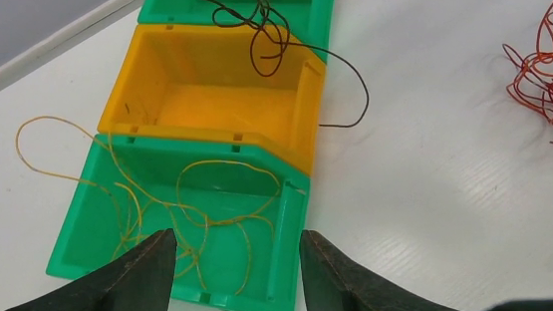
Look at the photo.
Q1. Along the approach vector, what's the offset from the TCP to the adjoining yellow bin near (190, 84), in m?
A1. 0.275 m more.

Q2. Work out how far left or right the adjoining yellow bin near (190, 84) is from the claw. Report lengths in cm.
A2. Estimate: 5.9 cm to the left.

